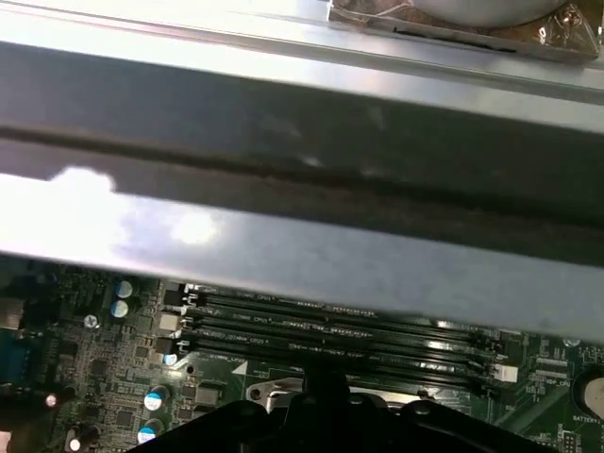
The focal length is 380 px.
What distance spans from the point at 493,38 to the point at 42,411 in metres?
0.299

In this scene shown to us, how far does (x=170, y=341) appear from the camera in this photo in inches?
6.19

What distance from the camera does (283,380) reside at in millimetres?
173

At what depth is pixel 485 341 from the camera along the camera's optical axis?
16.9 centimetres

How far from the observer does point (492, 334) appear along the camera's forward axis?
16.8cm

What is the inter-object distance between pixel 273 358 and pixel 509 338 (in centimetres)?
10.9

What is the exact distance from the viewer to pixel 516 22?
21.4cm

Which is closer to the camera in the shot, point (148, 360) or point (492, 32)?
point (148, 360)

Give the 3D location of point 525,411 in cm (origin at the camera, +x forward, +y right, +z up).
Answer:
(17.4, 10.6, -8.5)

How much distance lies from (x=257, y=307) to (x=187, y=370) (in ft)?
0.146

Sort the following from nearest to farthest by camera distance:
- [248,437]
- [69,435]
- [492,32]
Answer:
1. [248,437]
2. [69,435]
3. [492,32]

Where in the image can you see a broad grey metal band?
(302, 142)

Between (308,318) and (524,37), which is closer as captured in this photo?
(308,318)

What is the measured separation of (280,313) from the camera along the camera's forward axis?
0.565ft

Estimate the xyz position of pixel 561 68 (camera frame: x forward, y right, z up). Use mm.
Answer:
(223, 157, 98)

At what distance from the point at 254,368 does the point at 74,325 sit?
8.8 centimetres

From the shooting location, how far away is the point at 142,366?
0.569 feet

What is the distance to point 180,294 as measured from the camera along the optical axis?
0.539 ft
